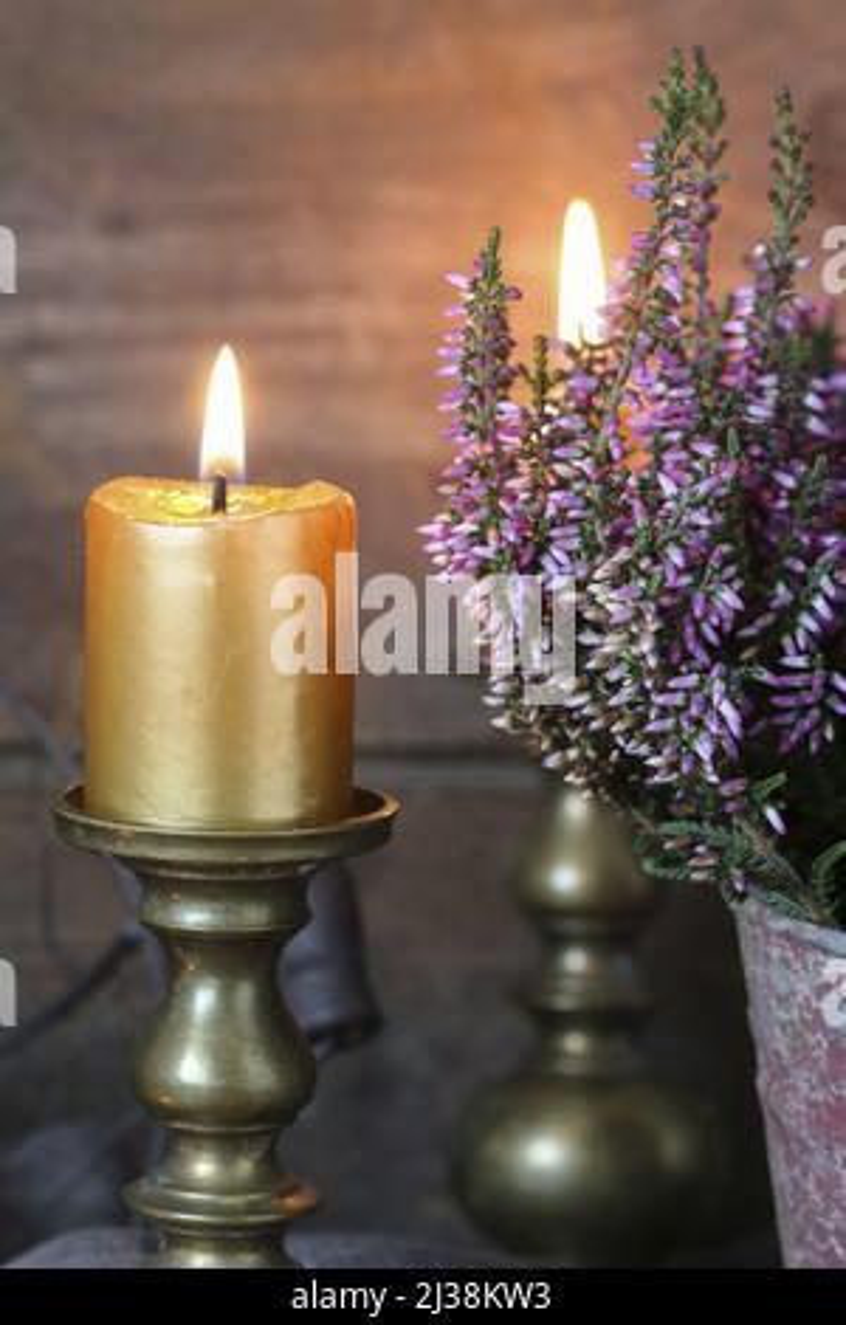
The range from the camera to the gold candle is 75 cm.
The scene depth at the brass candlestick holder located at column 221, row 1024 is 77 cm.
The range offset of the surface at column 602, row 1010 beyond the surface at column 528, row 446 is 26 cm.
In this image, the depth of the surface at column 838, row 821 is roughly 81 cm.
The distance from the camera to the surface at column 686, row 618 comes out to 76 cm.
The distance separating the brass candlestick holder located at column 221, row 1024 and the gold candle located at column 210, row 649 is roughly 8 cm.
